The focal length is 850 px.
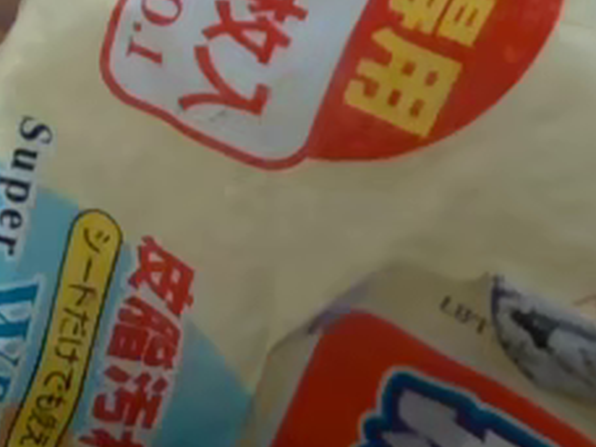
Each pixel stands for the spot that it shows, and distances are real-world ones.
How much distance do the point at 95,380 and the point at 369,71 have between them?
3.8 centimetres

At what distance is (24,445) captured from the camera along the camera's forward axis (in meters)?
0.079

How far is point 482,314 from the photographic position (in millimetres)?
75

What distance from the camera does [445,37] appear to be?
7.6cm

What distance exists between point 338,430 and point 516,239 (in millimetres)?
23

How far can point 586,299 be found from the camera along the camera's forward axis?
2.88 inches

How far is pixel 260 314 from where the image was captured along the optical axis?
8.0cm

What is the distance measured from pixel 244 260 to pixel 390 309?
0.54 inches

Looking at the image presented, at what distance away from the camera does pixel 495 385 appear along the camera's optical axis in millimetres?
74

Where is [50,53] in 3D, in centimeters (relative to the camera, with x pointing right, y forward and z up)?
(-2.3, 7.7, 1.6)

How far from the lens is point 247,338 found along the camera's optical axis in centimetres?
8.0

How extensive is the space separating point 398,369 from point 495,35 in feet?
0.097

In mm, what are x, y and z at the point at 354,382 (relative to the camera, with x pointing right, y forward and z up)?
(5, 78, -14)

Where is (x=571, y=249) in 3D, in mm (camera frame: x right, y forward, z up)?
(22, 74, -2)

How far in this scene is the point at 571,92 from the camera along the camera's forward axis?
75 mm

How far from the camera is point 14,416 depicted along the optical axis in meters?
0.079
